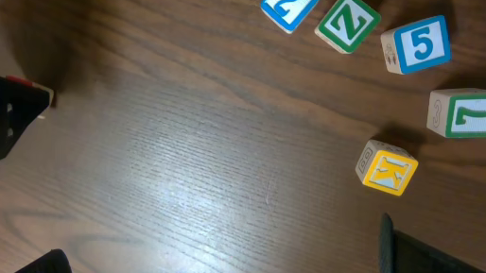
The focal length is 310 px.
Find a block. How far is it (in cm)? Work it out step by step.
Pixel: (416, 44)
Endpoints: (410, 23), (423, 68)
Apparent size = √((423 - 410)² + (68 - 23)²) = 47 px
Physical size ≈ 3.0 cm
Distance = focal length × physical size / apparent size = 310 × 3.0 / 47 = 19.8 cm
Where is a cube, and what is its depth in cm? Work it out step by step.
Pixel: (464, 110)
Endpoints: (464, 89), (464, 137)
Apparent size = 137 - 89 = 48 px
Physical size ≈ 3.3 cm
Distance = focal length × physical size / apparent size = 310 × 3.3 / 48 = 21.3 cm
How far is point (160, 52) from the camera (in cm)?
27.0
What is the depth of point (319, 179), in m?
0.274
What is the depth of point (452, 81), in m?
0.228
